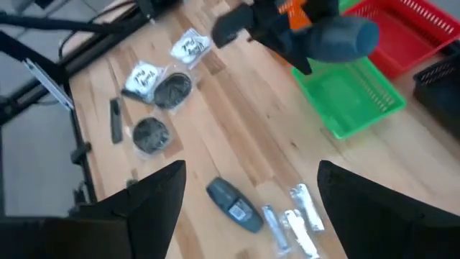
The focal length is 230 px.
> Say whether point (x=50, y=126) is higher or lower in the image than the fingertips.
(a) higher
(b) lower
(a)
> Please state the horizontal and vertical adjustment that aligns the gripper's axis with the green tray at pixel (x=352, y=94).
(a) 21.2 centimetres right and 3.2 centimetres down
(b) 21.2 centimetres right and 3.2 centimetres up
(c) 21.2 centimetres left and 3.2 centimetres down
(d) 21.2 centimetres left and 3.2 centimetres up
(a)
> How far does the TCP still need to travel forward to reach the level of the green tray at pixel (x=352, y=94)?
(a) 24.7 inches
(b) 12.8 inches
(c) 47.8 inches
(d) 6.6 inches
(b)
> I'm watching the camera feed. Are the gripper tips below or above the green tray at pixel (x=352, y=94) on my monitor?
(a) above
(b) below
(b)
